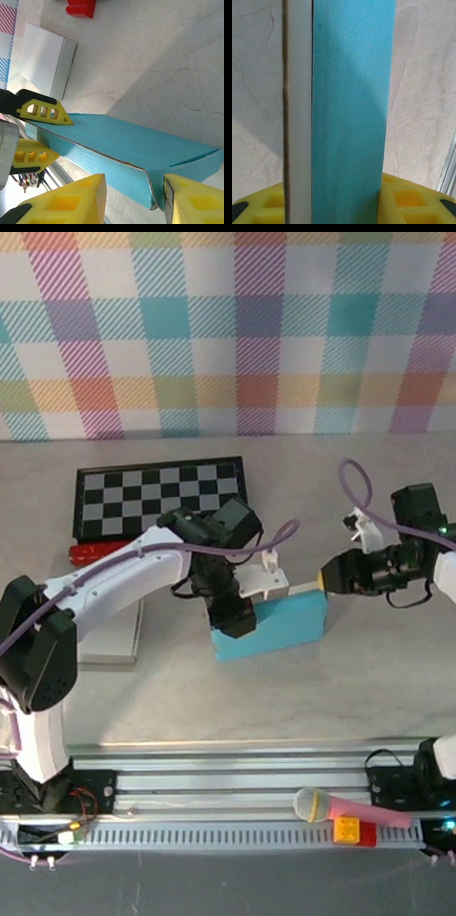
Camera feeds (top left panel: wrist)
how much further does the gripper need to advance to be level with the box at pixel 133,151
4.8 centimetres
